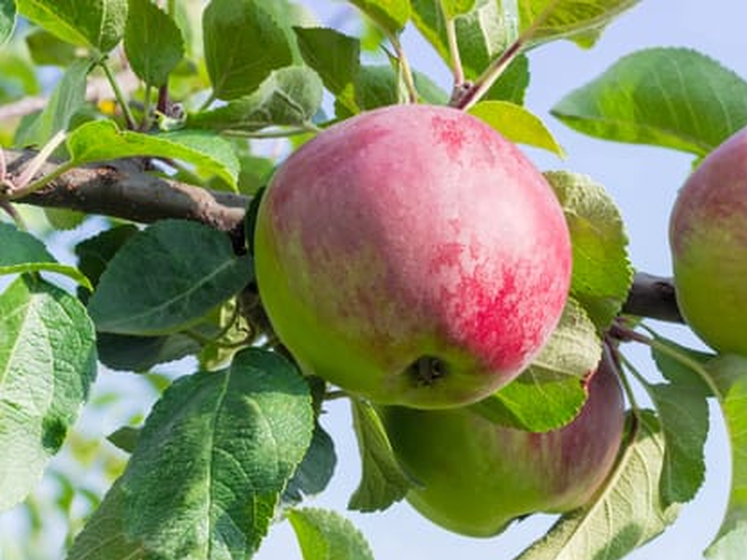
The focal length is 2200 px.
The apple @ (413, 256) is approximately 81 mm in width.
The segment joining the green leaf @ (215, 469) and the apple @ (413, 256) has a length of 74 mm.
